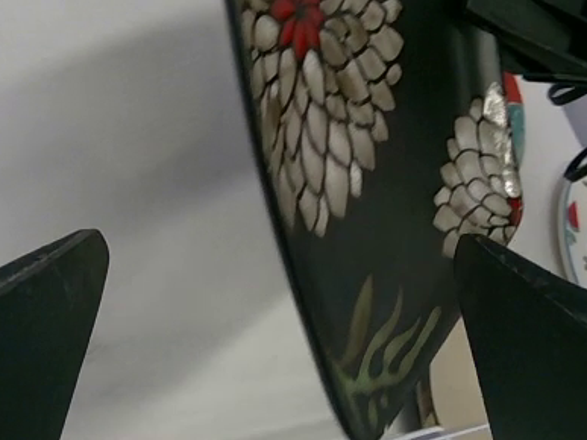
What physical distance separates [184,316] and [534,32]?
25.5cm

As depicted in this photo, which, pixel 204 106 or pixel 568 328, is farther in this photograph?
pixel 204 106

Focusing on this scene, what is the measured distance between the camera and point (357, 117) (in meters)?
0.213

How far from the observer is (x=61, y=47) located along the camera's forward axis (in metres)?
0.347

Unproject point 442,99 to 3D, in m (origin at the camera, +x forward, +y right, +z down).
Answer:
(0.259, 0.066, -0.054)

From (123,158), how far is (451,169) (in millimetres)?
200

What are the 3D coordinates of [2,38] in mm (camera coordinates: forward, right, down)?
(327, -164, -102)

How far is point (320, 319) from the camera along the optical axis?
0.188 metres

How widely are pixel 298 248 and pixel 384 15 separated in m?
0.103

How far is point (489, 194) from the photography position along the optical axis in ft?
0.928

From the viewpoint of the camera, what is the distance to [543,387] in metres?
0.099

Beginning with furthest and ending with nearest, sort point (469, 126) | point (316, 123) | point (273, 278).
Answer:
point (273, 278)
point (469, 126)
point (316, 123)

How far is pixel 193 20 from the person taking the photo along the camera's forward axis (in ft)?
1.341

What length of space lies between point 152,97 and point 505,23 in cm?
22.0

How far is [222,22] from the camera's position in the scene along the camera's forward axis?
1.391ft

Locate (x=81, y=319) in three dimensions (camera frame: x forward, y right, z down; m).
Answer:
(0.137, -0.048, 0.022)

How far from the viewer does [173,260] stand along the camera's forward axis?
371 mm

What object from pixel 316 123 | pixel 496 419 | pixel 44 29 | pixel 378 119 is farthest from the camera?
pixel 44 29

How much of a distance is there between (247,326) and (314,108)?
233mm

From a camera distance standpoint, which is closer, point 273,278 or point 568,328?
point 568,328

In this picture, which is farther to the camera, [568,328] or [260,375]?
[260,375]

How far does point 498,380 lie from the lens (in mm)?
121

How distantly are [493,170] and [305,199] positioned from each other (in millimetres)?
138
